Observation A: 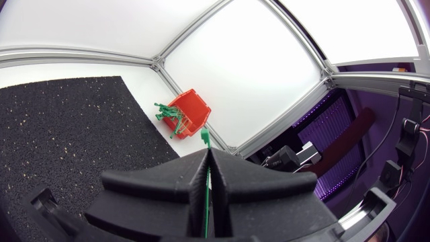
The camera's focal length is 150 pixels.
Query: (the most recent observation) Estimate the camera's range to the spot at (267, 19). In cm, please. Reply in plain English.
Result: It's roughly 69.5 cm from the lens.
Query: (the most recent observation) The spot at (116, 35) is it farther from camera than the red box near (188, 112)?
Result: Nope.
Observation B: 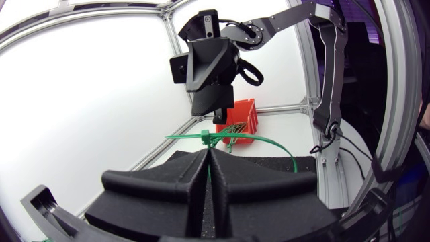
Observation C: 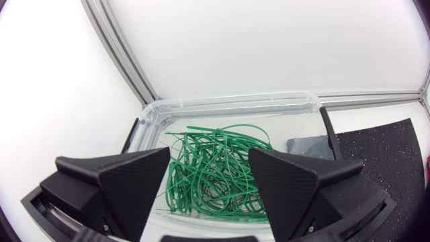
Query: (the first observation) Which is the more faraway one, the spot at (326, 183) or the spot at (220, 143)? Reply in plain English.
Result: The spot at (326, 183) sits farther back.
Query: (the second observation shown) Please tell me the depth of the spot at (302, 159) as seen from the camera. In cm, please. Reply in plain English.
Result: Depth: 39.9 cm.
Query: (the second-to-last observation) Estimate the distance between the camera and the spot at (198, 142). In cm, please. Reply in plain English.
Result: 74.3 cm from the camera.
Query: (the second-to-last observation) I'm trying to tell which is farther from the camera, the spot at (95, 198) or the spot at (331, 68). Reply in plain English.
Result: The spot at (95, 198), I'd say.
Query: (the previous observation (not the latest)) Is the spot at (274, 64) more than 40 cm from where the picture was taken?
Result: Yep.
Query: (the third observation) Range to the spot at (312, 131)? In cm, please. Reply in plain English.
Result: Estimated at 32.1 cm.
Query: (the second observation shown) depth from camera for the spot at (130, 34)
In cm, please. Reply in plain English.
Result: Depth: 64.7 cm.
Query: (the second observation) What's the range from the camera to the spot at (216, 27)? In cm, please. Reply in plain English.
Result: 16.7 cm.
